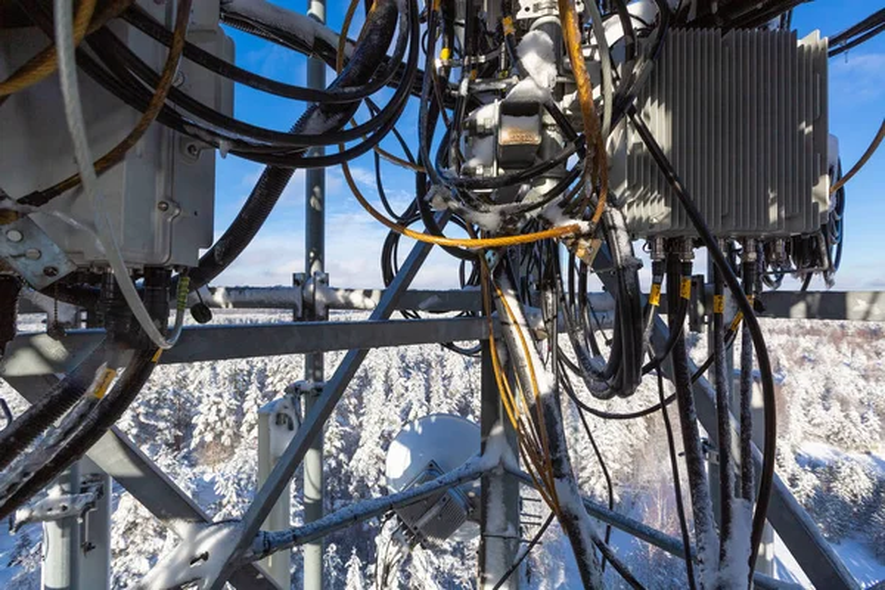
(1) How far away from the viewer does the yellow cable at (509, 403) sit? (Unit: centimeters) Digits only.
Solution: 127.3
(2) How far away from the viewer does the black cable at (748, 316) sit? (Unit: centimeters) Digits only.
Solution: 94.0
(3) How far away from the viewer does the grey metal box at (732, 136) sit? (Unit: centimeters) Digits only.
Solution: 99.5
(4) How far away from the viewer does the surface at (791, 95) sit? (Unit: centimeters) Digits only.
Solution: 98.9
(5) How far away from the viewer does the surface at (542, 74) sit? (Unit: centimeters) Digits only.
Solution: 98.0
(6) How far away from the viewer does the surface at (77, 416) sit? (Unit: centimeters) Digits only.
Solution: 73.3
